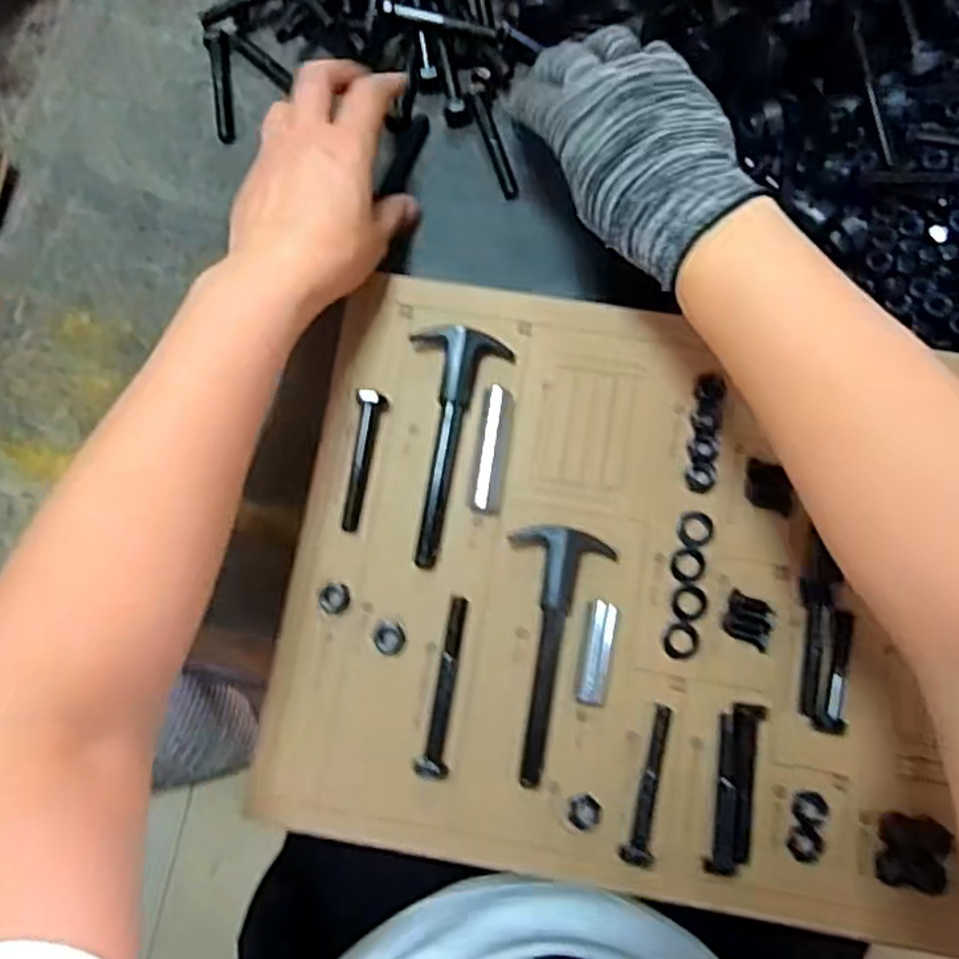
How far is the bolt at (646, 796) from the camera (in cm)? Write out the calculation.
Edge pixels: (657, 704), (636, 866)
Actual span ≈ 8.2 cm
Span in the image = sqrt((657 - 636)^2 + (866 - 704)^2) = 163 px
Focal length ≈ 790 px
Distance from the camera = focal length * actual span / span in the image = 790 * 8.2 / 163 = 39.7 cm
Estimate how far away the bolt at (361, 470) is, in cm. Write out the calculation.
Edge pixels: (374, 389), (357, 530)
Actual span ≈ 7.8 cm
Span in the image = sqrt((374 - 357)^2 + (530 - 389)^2) = 142 px
Distance from the camera = focal length * actual span / span in the image = 790 * 7.8 / 142 = 43.4 cm
